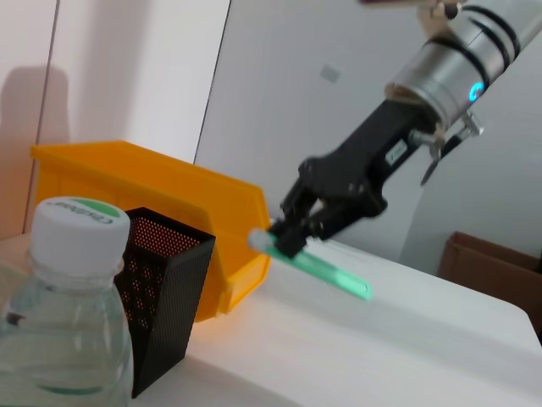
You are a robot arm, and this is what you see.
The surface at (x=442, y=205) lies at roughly 9.1 feet from the camera.
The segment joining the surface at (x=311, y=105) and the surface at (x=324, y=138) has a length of 0.2 feet.
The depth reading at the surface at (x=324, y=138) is 2.9 feet.
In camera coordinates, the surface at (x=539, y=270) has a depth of 8.6 feet.
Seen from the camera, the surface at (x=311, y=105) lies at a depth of 2.9 feet.
